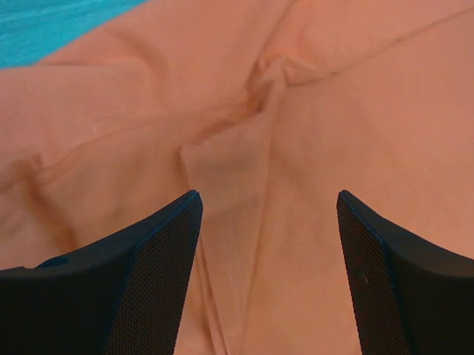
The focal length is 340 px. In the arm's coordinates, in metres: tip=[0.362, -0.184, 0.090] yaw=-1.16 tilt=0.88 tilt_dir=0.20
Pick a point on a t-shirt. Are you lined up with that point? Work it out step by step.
T-shirt: at (262, 91)
Spot straight below the gripper: (245, 177)
Gap right in the picture ≈ 0.011 m
Gap up in the picture ≈ 0.055 m
Picture right, in the arm's axes = (cos(yaw), sin(yaw)) = (cos(-1.16), sin(-1.16)) = (0.399, -0.917)
Picture up, in the arm's axes = (-sin(yaw), cos(yaw)) = (0.917, 0.399)
Move = gap right · picture right + gap up · picture up = 0.011 · (0.399, -0.917) + 0.055 · (0.917, 0.399) = (0.055, 0.012) m
Goal = tip + move = (0.362, -0.184) + (0.055, 0.012) = (0.417, -0.172) m
Length of the move = √(0.055² + 0.012²) = 0.056 m
Lined up (within 0.02 m)? 0.056 ≥ 0.02, so no
